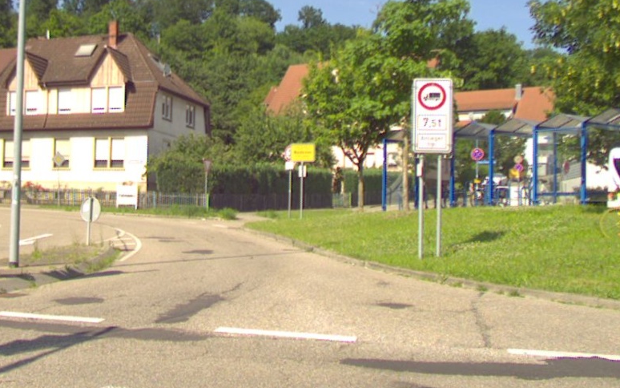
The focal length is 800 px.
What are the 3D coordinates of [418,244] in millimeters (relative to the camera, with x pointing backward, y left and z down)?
(-21093, -2580, 1208)

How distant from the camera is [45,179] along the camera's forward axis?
47888 millimetres

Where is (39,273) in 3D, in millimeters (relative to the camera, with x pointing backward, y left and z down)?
(-13621, 4769, 1403)

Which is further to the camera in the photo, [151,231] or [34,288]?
[151,231]

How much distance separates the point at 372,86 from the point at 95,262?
11.9 m

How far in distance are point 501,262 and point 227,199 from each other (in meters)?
30.3

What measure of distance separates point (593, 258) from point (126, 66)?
128 ft

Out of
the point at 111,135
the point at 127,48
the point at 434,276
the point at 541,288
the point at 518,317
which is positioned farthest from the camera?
the point at 127,48

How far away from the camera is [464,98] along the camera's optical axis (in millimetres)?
17338

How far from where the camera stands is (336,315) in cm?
1075

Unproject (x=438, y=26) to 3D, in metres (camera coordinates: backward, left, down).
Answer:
(-26.00, -3.81, -5.05)

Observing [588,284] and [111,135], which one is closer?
[588,284]

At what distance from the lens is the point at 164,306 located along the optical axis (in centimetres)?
1103

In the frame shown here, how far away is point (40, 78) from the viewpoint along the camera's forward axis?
49048mm

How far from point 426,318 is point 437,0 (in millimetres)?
17302

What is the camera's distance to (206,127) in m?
57.0

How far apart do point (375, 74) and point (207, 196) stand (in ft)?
62.3

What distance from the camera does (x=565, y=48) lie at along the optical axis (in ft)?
70.0

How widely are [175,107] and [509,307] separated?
1632 inches

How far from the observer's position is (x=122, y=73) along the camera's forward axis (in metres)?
47.5

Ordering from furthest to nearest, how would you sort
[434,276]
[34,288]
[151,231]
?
[151,231], [434,276], [34,288]

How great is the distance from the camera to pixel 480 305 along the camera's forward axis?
488 inches

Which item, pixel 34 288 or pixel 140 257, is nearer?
pixel 34 288
